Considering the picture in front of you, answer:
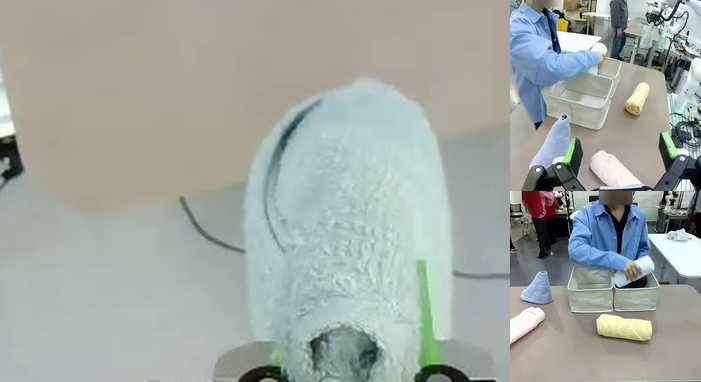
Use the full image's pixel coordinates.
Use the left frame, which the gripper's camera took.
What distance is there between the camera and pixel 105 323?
1483 millimetres

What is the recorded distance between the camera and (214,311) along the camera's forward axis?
146.8 centimetres

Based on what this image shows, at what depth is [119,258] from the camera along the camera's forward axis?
4.778 feet

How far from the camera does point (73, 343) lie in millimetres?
1496

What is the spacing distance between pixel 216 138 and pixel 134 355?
110.9 cm

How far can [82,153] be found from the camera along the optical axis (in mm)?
493

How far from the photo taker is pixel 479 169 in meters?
1.381

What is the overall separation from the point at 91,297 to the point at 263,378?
1421 millimetres

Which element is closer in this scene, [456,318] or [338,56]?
[338,56]

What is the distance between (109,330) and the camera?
1486 mm

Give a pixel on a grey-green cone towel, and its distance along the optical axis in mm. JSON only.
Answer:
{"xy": [344, 220], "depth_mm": 136}

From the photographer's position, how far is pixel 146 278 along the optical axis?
1.461 m

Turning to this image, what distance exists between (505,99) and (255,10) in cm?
18.5

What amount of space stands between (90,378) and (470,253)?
869 mm

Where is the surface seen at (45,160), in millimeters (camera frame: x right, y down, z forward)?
(-152, -20, 495)

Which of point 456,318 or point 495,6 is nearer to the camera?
point 495,6

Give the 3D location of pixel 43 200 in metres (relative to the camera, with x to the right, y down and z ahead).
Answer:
(-0.446, 0.026, 1.440)
